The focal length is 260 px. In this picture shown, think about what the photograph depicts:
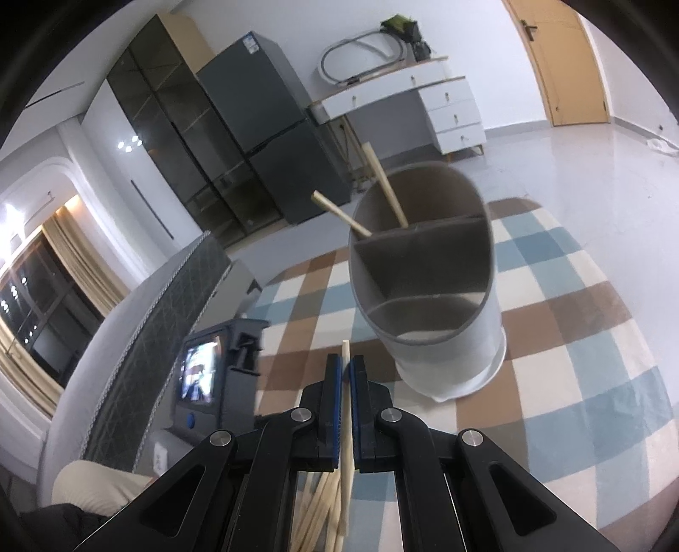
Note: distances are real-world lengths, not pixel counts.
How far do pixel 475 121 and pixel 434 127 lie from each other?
0.927ft

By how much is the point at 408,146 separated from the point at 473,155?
0.578m

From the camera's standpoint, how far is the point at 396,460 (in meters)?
0.063

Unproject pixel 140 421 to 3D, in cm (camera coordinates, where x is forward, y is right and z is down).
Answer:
(52.5, -60.7, 37.2)

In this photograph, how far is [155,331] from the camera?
2.221 ft

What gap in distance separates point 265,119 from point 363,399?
171.4 cm

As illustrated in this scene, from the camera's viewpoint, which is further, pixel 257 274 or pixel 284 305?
pixel 257 274

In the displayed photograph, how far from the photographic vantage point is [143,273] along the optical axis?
82.37 inches

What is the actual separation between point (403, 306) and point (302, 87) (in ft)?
6.483

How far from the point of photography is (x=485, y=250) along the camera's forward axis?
15.9cm

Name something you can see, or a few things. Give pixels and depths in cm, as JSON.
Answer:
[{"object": "holder", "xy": [425, 272], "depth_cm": 19.7}]

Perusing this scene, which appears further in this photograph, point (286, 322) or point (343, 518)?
point (286, 322)

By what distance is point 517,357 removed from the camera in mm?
212

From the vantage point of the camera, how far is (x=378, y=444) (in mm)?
67

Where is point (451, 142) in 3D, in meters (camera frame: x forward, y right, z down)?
(1.355, 0.665, -0.963)

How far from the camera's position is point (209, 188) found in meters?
1.725

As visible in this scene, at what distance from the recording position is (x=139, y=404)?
0.542 m
